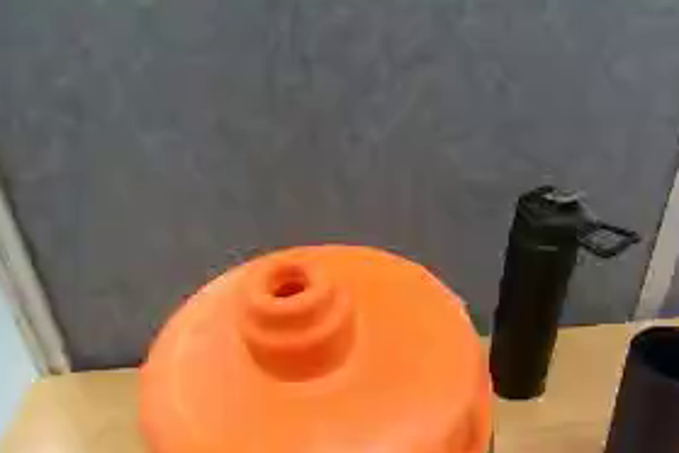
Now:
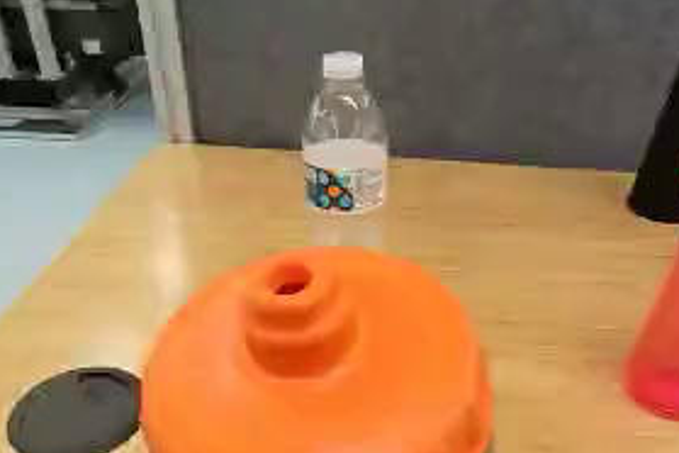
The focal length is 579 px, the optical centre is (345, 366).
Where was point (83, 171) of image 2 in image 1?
out of view
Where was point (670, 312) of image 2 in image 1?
out of view
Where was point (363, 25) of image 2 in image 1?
[216, 253]
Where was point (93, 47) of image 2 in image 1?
out of view
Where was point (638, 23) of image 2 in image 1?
[464, 219]
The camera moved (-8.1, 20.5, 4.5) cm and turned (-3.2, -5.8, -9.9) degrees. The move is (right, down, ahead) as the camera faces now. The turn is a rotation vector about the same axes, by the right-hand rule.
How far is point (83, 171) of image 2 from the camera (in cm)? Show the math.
Same point in image 1: out of view, so can't triangulate
Depth ≈ 226.6 cm
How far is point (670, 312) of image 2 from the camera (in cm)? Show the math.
Same point in image 1: out of view, so can't triangulate
Depth ≈ 38.0 cm
